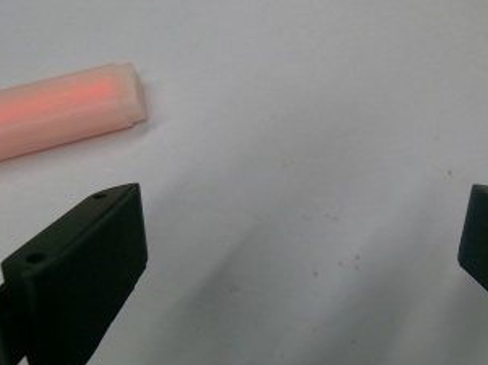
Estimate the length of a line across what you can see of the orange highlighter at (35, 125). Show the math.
Actual size ~ 2.7 cm
Edge pixels: (26, 84), (42, 150)
Size in the image = sqrt((42 - 26)**2 + (150 - 84)**2) = 68 px
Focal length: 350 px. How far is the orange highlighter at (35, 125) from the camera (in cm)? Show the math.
Distance from the camera = focal length * actual size / size in the image = 350 * 2.7 / 68 = 13.9 cm
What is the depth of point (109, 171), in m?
0.139
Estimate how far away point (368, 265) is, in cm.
12.1
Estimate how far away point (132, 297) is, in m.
0.120
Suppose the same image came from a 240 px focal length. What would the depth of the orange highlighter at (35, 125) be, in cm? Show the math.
Distance from the camera = focal length * actual size / size in the image = 240 * 2.7 / 68 = 9.5 cm
